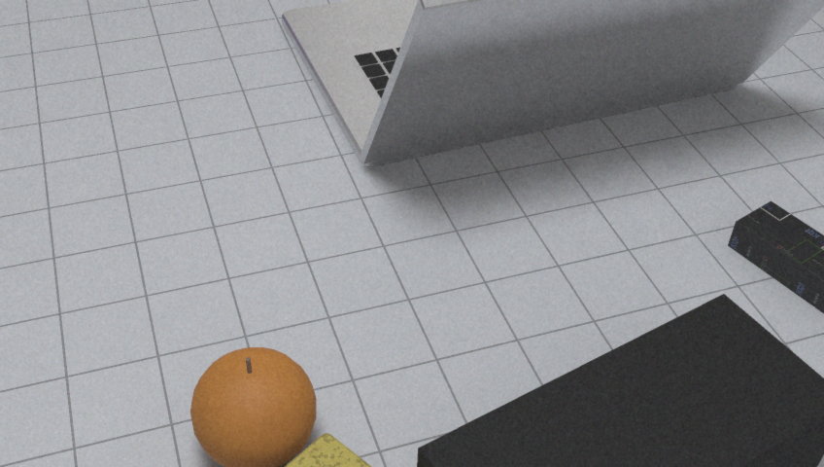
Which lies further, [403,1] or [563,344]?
[403,1]

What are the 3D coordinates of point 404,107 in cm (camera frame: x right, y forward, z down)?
(-0.5, 66.3, -8.5)

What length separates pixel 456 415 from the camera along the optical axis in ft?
1.885

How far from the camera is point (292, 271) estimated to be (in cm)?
66.0

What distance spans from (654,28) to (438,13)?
0.624 feet

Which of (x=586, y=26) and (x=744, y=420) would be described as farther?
(x=586, y=26)

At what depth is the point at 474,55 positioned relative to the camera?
2.038 ft

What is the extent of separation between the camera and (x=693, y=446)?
49.1 cm

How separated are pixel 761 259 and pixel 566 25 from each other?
21.1cm

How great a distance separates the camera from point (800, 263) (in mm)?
645

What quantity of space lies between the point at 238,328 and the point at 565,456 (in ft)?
0.771

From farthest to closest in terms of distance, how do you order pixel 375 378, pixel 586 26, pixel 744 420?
pixel 586 26 > pixel 375 378 > pixel 744 420

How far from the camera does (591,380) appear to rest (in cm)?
52.1

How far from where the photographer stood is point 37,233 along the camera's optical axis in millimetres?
680

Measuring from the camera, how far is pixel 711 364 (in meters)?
0.532

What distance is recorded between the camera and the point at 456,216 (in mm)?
707

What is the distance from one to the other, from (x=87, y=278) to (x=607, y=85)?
15.74 inches

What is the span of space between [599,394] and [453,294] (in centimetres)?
15.8

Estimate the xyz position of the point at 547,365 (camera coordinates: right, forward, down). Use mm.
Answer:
(84, 605, 81)

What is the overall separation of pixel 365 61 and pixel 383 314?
0.282 m

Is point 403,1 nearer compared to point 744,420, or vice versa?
point 744,420

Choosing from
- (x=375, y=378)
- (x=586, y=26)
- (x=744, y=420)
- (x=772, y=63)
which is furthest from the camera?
(x=772, y=63)

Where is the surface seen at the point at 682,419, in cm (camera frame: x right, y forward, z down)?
(13.9, 50.3, 9.5)
